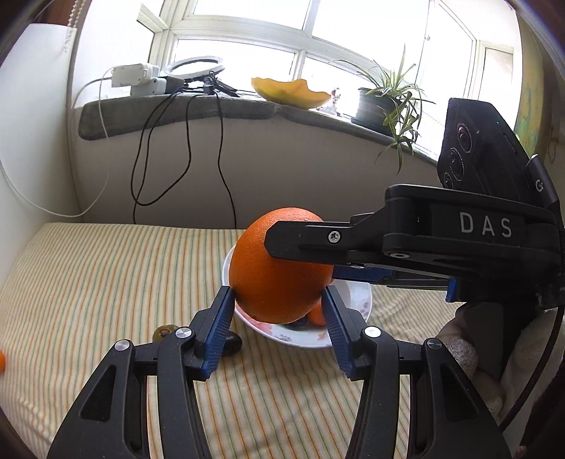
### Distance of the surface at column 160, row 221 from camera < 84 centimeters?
Yep

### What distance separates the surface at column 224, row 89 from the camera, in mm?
444 millimeters

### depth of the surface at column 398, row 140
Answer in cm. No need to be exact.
38 centimeters

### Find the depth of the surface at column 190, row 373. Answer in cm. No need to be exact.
6 centimeters

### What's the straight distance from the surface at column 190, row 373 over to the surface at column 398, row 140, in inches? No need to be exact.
19 inches

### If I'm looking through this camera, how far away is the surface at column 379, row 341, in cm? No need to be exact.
7 centimeters

